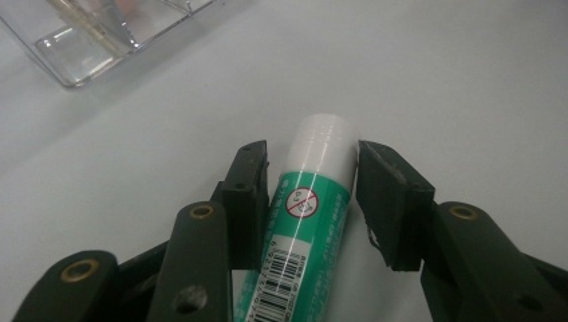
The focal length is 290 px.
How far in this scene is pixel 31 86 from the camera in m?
0.157

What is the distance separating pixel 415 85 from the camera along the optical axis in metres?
0.147

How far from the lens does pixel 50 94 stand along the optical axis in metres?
0.153

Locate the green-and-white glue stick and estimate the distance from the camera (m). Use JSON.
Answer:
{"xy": [304, 227], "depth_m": 0.092}

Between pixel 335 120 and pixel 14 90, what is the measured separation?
6.80 inches

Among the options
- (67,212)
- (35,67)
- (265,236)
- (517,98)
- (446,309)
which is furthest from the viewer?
(35,67)

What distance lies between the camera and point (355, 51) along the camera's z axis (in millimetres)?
162

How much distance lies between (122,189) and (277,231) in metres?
0.075

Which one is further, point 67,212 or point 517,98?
point 517,98

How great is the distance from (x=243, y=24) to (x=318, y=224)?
0.140 m

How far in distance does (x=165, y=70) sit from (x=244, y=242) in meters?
0.124

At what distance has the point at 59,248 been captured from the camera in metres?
0.109

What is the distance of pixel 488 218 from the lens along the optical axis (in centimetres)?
6.4

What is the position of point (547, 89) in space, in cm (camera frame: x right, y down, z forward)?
(13.0, -3.6, 14.3)

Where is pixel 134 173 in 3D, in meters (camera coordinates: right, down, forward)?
(-0.065, 0.005, 0.125)

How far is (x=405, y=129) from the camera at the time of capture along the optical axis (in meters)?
0.133

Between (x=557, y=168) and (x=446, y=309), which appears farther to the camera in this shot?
(x=557, y=168)

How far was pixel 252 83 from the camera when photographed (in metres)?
0.152
